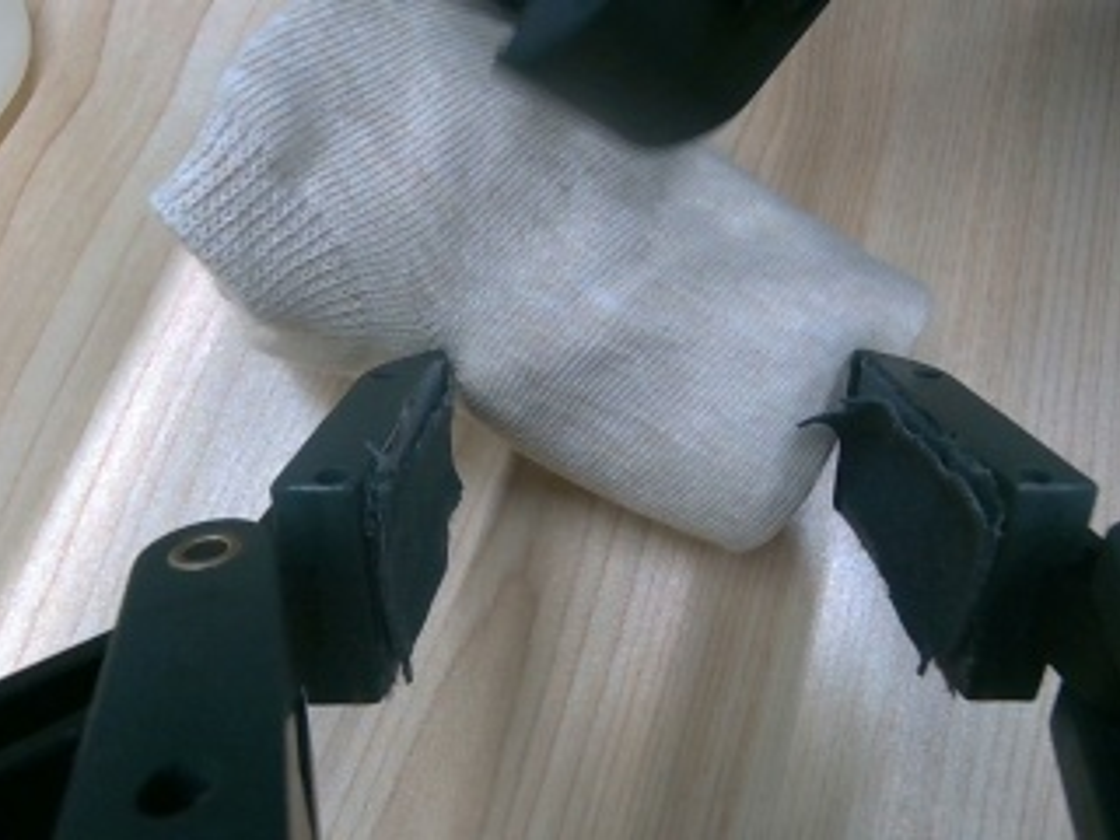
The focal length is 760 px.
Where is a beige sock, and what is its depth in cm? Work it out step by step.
Pixel: (411, 211)
Edge pixels: (228, 72), (825, 452)
Span in the image = sqrt((825 - 228)^2 + (452 - 72)^2) = 708 px
Actual span: about 7.5 cm
Distance from the camera = focal length * actual span / span in the image = 760 * 7.5 / 708 = 8.1 cm
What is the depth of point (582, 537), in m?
0.117
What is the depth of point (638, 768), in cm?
10.7
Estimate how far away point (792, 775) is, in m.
0.107
